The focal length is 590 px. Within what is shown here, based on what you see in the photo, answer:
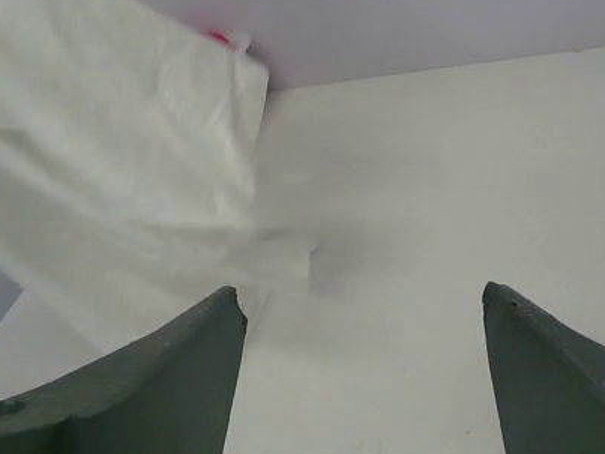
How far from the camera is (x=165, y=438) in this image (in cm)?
9.5

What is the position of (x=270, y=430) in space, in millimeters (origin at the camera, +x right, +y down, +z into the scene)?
(-26, 172, 499)

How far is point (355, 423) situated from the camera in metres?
0.47

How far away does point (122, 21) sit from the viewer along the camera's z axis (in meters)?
0.35

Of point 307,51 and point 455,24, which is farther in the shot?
point 307,51

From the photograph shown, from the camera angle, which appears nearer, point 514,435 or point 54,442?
point 54,442

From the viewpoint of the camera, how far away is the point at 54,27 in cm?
34.0

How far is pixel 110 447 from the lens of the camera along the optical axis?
76 mm

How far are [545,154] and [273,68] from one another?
428mm

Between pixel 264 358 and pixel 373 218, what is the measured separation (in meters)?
0.18

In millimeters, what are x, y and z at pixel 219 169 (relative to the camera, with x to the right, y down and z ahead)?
(-52, -37, 388)

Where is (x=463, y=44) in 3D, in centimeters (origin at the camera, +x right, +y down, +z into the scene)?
(18.9, -21.5, 67.1)

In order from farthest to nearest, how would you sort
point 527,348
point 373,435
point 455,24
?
1. point 455,24
2. point 373,435
3. point 527,348

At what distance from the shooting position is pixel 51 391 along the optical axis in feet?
0.28

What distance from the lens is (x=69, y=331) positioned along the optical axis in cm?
74.1

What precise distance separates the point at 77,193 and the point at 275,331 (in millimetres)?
254

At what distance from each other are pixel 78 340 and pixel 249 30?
447 mm

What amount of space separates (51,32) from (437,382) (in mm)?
353

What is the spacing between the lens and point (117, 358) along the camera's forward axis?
9.7 cm

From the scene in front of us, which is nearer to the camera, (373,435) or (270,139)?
(373,435)

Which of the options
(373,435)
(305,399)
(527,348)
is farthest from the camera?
(305,399)

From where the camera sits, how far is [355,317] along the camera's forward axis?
1.749 ft

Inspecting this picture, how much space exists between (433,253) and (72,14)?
1.137 ft
